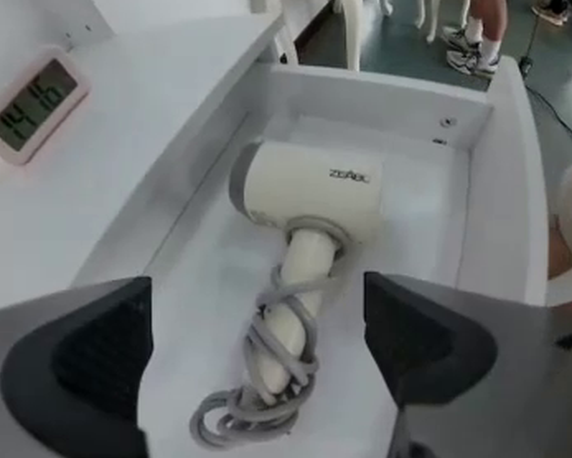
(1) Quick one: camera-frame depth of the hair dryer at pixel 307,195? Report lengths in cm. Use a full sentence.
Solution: The camera sees the hair dryer at pixel 307,195 at a depth of 17.4 cm.
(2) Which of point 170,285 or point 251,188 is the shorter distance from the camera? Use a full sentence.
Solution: Checking point 170,285 against point 251,188, the one with less depth is point 251,188.
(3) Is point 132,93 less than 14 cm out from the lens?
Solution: no
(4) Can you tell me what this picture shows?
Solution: A white hair dryer with its grey cord wrapped around the handle lies in an open white drawer, with gripper fingers in the foreground.
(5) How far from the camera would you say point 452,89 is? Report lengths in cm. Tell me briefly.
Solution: Looking through the camera, point 452,89 is about 18.6 cm away.
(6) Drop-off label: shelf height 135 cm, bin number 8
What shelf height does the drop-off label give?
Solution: 135 cm
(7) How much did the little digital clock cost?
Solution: Can't tell from the photo.
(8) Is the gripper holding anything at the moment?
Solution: No, it looks empty.
